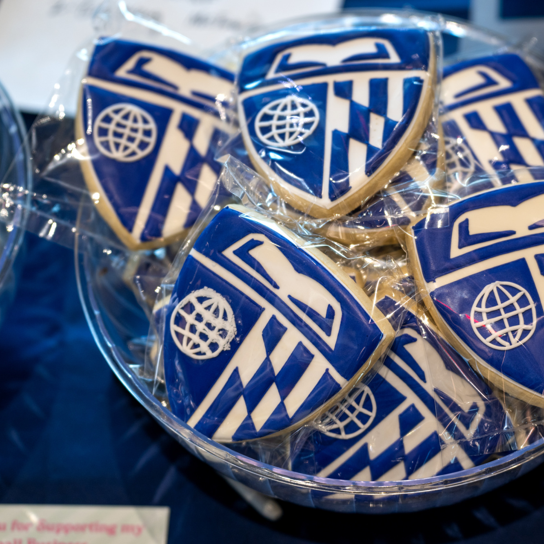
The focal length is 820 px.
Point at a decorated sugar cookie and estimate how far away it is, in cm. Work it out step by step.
Position in the image: (263, 330)
Edges: (227, 441), (294, 235)
Size in pixels = √((294 − 227)² + (441 − 235)²) = 217 px
Actual size ≈ 8.1 cm
Distance from the camera = focal length × actual size ÷ size in pixels = 820 × 8.1 ÷ 217 = 30.6 cm
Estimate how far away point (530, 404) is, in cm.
30.8
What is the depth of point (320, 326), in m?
0.30
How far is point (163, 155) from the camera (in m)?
0.35
